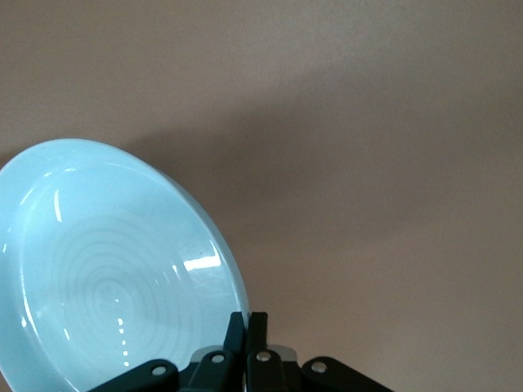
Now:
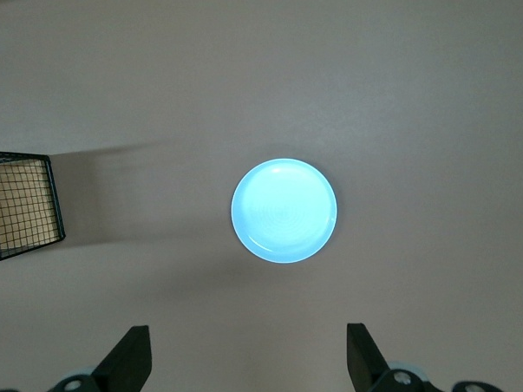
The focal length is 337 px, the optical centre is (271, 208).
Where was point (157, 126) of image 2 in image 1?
[33, 109]
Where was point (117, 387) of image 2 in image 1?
on the gripper
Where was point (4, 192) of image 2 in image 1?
out of view
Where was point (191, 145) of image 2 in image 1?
[102, 131]
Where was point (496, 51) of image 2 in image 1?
out of view
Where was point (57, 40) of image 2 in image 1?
out of view
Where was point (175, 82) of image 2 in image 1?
[34, 17]
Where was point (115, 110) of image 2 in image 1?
out of view
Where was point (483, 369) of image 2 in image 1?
out of view
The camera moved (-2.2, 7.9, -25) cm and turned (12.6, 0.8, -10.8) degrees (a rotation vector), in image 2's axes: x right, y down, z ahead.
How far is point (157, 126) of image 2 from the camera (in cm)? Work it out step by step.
Match in image 1: (33, 109)
Lens distortion: small
Corrected for the turn = (33, 109) rotated by (-12.6, -0.8, 10.8) degrees = (54, 144)
Parallax in x = 54 − 157 = -103 px
Pixels from centre = 54 − 271 = -217 px
Depth = (focal length × move right − pixels from centre × move ahead) ÷ parallax = (337 × (-2.2) − (-217) × (-25)) ÷ (-103) = (-741.4 − 5425) ÷ (-103) = -6166.4 ÷ (-103) = 59.9 cm
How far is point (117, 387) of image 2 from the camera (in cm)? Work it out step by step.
Match in image 1: it moves with the camera, so can't triangulate
Depth ≈ 11.8 cm
